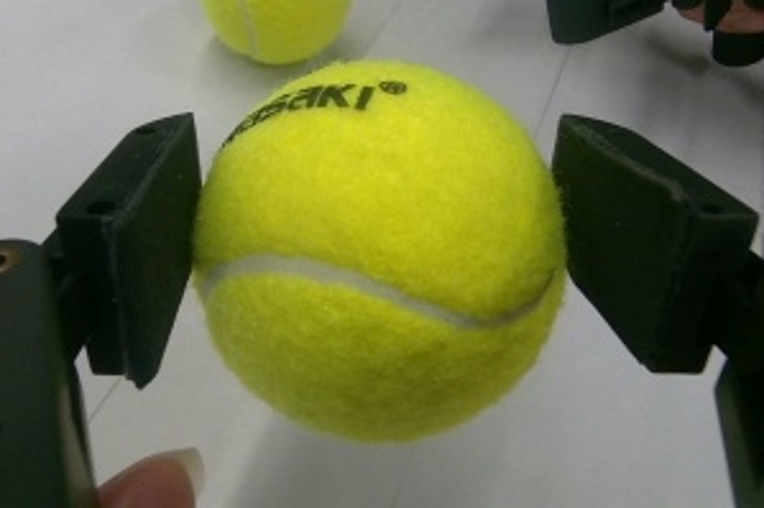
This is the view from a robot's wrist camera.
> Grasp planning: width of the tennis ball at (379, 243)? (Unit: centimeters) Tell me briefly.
Around 6.1 cm, I'd say.
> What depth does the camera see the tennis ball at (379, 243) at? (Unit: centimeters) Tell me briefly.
7.7 cm from the camera.
